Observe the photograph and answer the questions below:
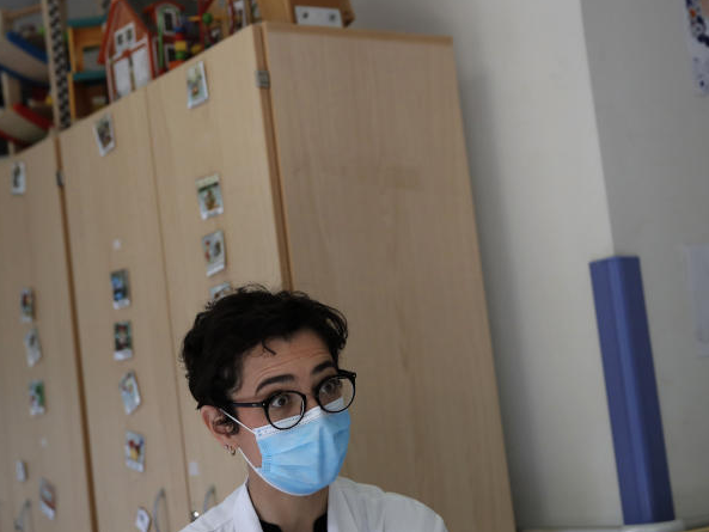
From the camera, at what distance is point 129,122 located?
3009 mm

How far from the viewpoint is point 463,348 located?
2.66 m

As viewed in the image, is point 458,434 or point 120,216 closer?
point 458,434

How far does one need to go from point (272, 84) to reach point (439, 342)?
68cm

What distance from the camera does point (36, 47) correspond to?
3.72 m

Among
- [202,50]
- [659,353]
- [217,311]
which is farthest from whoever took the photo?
[202,50]

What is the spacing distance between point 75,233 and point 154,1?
2.25 ft

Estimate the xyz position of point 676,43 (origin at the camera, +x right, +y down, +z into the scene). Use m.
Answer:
(0.73, -0.50, 2.63)

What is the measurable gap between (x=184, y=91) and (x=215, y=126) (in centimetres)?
18

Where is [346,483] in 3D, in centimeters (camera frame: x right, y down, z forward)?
(-1, 38, 206)

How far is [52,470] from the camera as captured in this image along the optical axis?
3.47 m

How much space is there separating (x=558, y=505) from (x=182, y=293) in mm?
1006

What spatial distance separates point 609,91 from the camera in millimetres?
2517

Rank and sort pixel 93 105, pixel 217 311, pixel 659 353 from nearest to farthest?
pixel 217 311 < pixel 659 353 < pixel 93 105

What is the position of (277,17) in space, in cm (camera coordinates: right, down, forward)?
(-18, -57, 271)

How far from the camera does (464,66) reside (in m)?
2.85

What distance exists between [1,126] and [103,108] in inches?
19.3

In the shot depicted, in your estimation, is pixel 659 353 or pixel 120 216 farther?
pixel 120 216

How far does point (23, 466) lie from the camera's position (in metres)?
3.65

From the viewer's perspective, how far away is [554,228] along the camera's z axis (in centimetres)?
262

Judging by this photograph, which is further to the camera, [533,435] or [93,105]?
[93,105]

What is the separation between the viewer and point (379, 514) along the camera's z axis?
201cm

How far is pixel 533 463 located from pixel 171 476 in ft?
2.88
